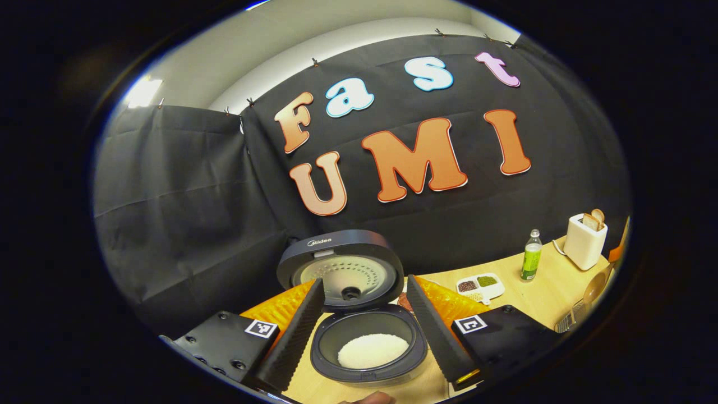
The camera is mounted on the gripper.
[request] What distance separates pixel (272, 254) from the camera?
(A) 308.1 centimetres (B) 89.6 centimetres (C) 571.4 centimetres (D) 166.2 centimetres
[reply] (B)
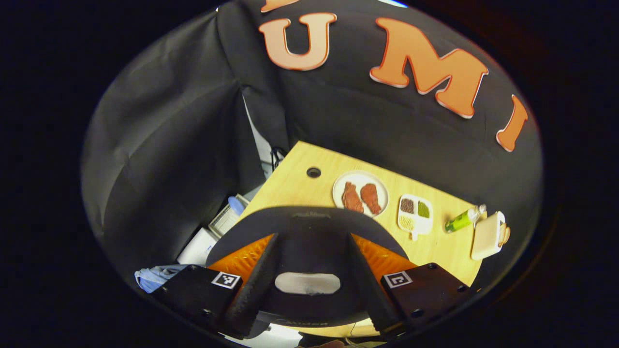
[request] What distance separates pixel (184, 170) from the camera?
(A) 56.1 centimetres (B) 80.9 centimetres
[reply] (A)
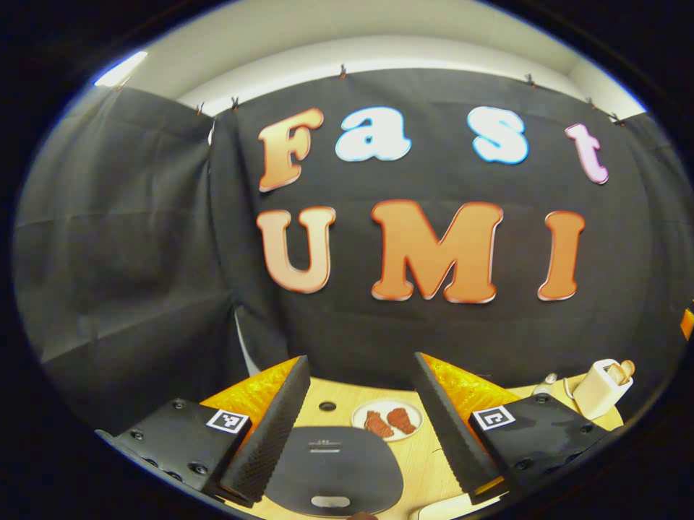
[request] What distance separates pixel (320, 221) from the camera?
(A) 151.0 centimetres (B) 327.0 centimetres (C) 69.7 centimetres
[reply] (C)
